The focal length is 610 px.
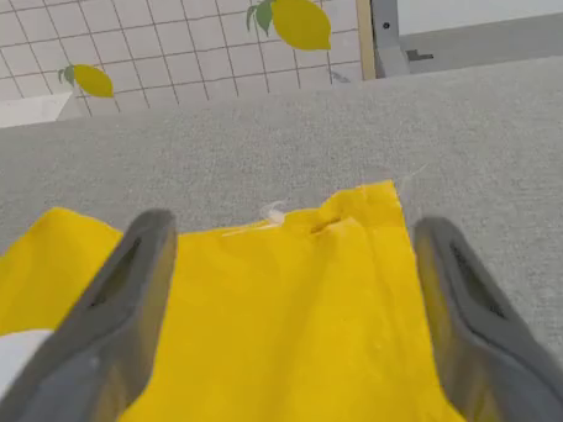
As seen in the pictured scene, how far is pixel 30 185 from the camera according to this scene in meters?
0.346

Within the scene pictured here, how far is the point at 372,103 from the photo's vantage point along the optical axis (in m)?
0.371

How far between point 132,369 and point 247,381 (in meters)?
0.136

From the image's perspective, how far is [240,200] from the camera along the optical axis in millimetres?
302

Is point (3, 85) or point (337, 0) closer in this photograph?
point (337, 0)

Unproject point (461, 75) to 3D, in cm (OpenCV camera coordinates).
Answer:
(11.4, -8.6, 38.4)

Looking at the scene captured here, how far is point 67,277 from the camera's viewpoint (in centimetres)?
25.7

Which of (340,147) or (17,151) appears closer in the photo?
(340,147)

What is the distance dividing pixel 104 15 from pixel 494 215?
2.437 ft

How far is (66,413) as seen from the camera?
7.1cm

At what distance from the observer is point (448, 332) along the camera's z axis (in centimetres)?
8.8

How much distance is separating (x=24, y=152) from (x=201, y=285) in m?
0.196

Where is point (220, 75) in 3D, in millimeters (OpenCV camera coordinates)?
(-91, -206, 918)

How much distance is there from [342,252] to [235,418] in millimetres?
80

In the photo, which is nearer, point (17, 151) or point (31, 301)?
point (31, 301)

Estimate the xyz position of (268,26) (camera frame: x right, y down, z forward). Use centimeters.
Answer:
(-1.7, -26.5, 86.1)

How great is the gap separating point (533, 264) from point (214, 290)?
0.127m

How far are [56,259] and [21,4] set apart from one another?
2.378 ft

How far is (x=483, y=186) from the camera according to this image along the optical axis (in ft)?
0.934

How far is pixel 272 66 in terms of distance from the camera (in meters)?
0.903

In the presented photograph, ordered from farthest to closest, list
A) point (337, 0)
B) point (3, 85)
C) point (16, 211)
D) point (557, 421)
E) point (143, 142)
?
point (3, 85) > point (337, 0) > point (143, 142) > point (16, 211) > point (557, 421)

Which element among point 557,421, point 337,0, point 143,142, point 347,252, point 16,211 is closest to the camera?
point 557,421

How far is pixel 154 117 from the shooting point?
1.290ft
